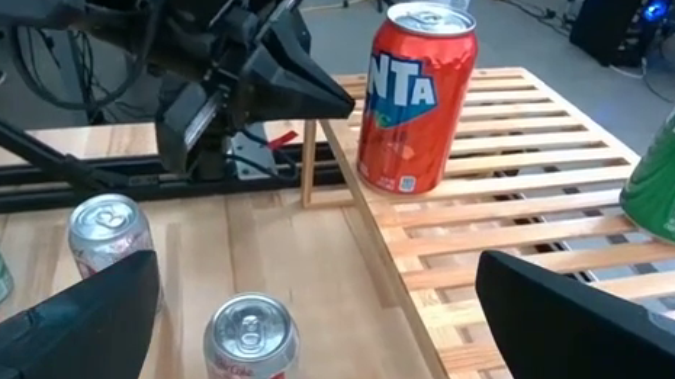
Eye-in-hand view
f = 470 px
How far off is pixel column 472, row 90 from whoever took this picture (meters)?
I'd estimate 0.51 m.
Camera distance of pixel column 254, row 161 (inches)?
Looks like 24 in.
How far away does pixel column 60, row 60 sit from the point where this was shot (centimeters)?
144 cm or so.
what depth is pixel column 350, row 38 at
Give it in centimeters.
Depth: 323 cm.
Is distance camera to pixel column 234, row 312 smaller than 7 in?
No
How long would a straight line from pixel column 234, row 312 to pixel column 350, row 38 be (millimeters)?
It comes to 3123 mm.
